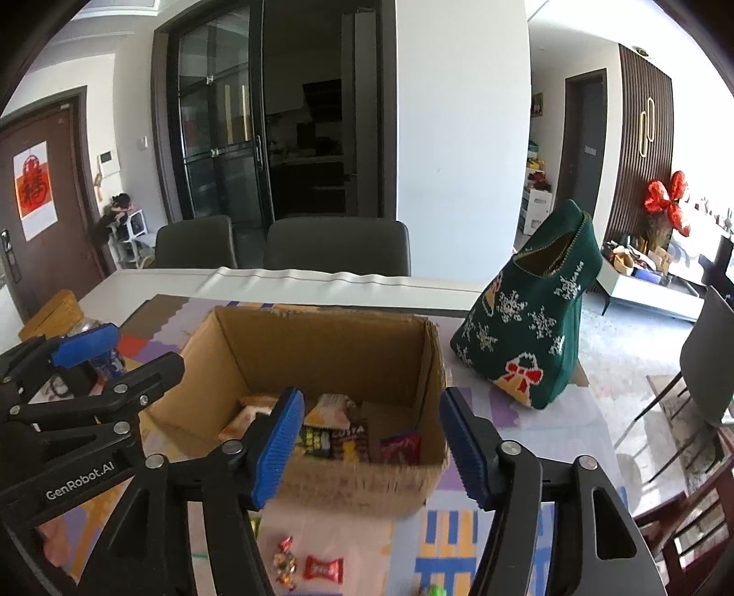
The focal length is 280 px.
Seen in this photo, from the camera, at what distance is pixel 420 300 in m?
0.555

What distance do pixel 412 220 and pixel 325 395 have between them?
3.717 ft

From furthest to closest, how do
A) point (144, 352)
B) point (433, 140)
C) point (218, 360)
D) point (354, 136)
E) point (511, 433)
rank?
point (354, 136), point (433, 140), point (144, 352), point (511, 433), point (218, 360)

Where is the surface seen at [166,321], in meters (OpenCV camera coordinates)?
(-0.453, 0.013, 0.508)

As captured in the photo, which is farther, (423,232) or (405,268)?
(423,232)

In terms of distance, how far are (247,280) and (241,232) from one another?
1.215 metres

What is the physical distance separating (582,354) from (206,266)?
1.963 meters

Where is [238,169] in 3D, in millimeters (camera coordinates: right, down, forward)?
(-785, -866, 1382)

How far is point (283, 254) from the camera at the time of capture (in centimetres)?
67.9

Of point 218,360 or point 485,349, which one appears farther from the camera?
point 485,349

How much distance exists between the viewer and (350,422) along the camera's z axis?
0.299 metres

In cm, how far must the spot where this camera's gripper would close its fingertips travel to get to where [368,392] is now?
20.5

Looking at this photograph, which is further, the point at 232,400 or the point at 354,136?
the point at 354,136

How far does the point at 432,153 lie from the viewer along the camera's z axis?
3.520ft

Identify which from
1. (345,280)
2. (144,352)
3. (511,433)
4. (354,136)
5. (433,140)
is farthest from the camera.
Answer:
(354,136)

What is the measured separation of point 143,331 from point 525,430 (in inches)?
29.05

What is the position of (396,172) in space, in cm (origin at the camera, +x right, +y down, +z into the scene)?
(11.3, -64.3, 115.2)

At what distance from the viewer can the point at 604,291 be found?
1.668 metres

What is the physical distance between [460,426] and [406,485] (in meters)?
0.094

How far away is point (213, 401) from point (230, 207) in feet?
5.435

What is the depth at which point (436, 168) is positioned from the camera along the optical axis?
111.3cm

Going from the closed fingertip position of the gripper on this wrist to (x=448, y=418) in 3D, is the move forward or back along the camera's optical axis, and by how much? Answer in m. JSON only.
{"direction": "back", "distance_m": 0.024}

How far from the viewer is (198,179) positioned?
4.733ft

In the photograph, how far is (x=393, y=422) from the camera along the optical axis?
12.55 inches

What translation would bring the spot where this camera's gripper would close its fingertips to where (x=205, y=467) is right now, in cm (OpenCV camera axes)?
(-5.3, 1.1, -6.1)

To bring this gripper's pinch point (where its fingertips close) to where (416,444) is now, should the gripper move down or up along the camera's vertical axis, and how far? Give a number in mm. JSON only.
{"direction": "down", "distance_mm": 91}

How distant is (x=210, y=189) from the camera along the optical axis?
4.849ft
